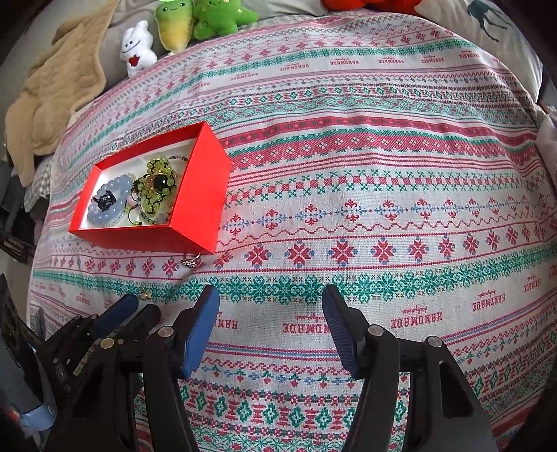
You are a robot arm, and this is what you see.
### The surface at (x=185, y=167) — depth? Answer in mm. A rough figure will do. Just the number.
160

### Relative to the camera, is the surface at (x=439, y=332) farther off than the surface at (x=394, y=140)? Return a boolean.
False

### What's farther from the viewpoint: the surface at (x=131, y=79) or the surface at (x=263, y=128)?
surface at (x=131, y=79)

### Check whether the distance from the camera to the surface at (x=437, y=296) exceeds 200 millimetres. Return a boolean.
False

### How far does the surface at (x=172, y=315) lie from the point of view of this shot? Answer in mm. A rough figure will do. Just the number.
148

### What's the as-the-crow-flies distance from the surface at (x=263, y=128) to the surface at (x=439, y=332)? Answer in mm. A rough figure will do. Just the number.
232

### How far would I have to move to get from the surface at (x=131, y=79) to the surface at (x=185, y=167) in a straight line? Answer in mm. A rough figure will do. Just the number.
415

